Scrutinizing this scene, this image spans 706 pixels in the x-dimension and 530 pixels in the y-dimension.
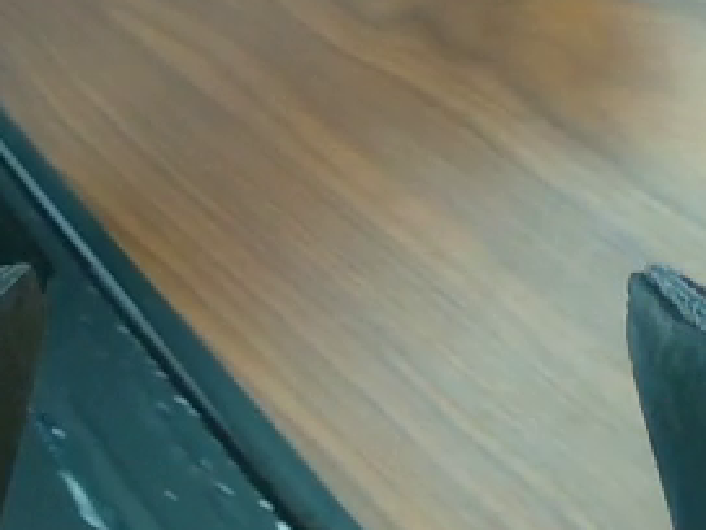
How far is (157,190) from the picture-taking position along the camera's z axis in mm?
471

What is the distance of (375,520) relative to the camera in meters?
0.363

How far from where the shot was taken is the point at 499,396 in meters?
0.347

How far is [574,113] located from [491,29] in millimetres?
52

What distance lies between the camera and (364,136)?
408mm

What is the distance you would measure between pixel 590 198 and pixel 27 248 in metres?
0.290

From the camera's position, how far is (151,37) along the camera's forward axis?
1.647 ft

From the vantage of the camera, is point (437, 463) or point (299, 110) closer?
point (437, 463)

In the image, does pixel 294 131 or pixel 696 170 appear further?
pixel 294 131

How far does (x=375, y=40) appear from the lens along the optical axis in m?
0.417

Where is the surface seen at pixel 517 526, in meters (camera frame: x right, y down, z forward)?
(0.052, 0.082, 0.333)

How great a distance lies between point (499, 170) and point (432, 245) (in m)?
0.037

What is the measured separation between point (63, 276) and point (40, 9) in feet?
0.573

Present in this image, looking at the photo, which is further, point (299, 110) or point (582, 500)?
point (299, 110)

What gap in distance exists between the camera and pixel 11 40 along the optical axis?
57.5 centimetres

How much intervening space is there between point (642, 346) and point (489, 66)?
9.88 inches

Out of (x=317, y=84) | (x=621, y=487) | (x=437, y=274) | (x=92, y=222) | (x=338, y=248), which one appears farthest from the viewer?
(x=92, y=222)

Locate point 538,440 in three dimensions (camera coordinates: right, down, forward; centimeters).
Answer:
(5.9, 5.6, 33.6)

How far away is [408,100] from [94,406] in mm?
192

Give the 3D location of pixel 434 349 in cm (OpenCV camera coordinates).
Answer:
(2.9, 2.9, 36.6)

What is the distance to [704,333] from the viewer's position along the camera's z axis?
0.395ft

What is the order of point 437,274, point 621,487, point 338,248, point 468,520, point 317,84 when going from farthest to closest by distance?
1. point 317,84
2. point 338,248
3. point 437,274
4. point 468,520
5. point 621,487

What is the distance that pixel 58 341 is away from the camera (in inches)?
18.79
